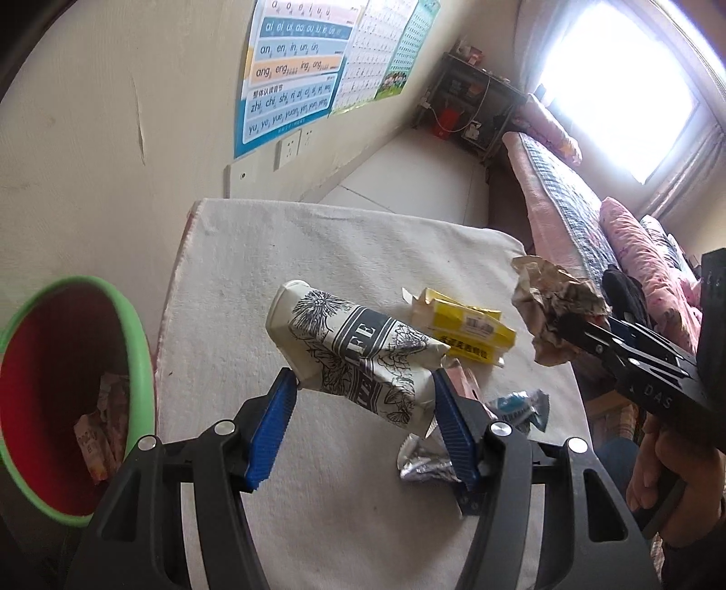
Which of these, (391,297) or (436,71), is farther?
(436,71)

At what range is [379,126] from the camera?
120.9 centimetres

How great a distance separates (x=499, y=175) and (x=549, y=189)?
2.881 feet

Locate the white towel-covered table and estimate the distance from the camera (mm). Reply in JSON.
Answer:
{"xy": [318, 245], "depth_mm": 315}

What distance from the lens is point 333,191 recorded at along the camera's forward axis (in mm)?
1106

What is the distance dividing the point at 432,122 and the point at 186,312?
234.3cm

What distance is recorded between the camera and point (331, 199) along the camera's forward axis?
42.30 inches

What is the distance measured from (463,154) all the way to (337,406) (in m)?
2.263

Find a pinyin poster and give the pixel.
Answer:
[291,68]

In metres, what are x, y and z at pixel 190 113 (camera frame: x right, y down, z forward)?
(-0.253, -0.283, 0.275)

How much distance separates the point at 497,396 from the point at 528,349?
0.104m

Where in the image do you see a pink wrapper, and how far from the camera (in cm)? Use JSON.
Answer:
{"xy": [463, 381], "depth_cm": 22.9}

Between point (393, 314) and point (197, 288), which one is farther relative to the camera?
point (393, 314)

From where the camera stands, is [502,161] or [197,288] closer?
[197,288]

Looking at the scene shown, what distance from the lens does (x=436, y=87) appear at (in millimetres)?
1605

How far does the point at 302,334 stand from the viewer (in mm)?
108

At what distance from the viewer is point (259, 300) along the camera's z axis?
25.7cm

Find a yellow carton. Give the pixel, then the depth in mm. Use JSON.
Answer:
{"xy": [468, 331], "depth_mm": 269}

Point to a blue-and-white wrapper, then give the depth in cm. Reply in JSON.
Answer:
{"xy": [517, 404], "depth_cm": 24.6}

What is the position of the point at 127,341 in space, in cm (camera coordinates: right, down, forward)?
(-18.2, 2.7, 15.7)

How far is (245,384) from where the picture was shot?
0.698 feet

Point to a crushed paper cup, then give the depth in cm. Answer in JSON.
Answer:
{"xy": [354, 354], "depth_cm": 10.4}

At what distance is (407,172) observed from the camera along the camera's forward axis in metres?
1.411
